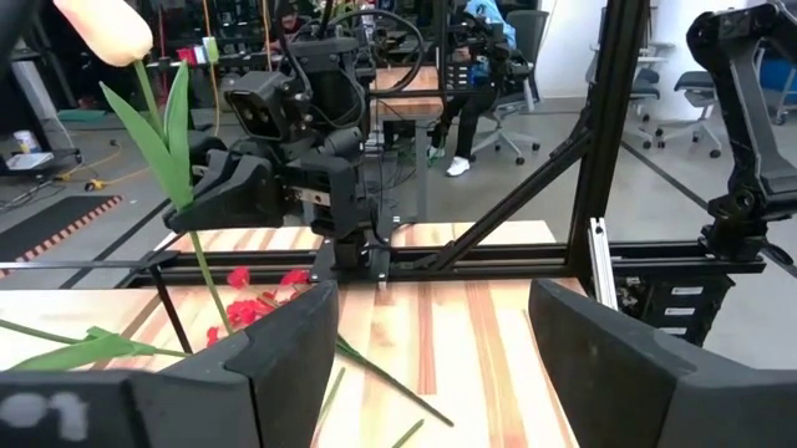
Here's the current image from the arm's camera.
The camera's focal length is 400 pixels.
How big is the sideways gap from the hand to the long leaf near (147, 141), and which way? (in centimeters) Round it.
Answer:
left by 17cm
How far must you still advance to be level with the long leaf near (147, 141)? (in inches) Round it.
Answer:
6in
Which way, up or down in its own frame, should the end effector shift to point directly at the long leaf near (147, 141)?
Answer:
up
